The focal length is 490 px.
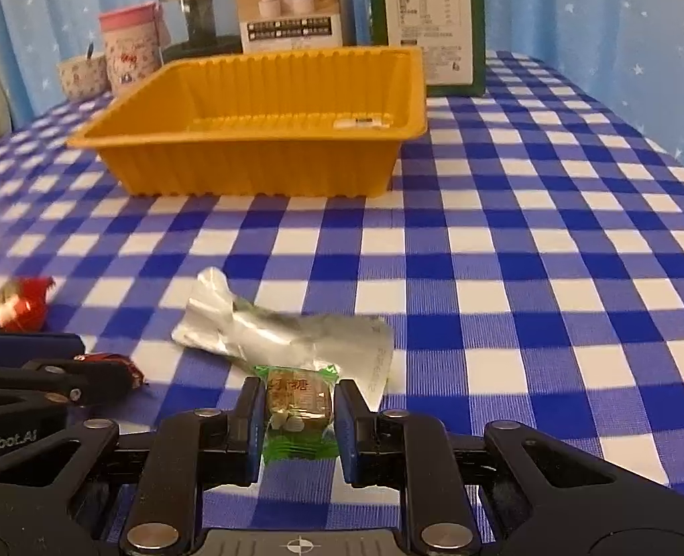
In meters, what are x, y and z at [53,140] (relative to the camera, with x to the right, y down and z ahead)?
(-0.361, -0.175, 0.542)

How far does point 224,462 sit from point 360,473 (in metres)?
0.026

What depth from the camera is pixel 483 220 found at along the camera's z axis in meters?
0.330

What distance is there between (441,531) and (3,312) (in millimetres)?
263

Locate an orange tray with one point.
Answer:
[261,123]

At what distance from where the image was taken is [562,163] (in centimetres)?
39.5

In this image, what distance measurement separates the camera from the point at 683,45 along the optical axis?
0.641 m

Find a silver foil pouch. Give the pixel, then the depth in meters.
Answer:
(288, 327), 0.225 meters

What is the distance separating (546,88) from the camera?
1.851 feet

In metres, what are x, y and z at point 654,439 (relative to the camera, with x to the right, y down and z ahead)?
(0.139, 0.070, 0.181)

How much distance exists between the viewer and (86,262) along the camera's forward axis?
32.0cm

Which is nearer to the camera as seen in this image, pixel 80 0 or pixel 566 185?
pixel 566 185

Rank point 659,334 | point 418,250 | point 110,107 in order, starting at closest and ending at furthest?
point 659,334
point 418,250
point 110,107

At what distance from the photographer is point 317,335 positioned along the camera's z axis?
0.220 metres

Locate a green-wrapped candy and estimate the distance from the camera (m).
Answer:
(299, 411), 0.127 m

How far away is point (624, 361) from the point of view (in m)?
0.220

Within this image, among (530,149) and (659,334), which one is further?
(530,149)

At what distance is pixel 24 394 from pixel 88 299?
0.179 metres

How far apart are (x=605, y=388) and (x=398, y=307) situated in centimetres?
11.6

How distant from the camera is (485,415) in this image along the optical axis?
20.5 centimetres
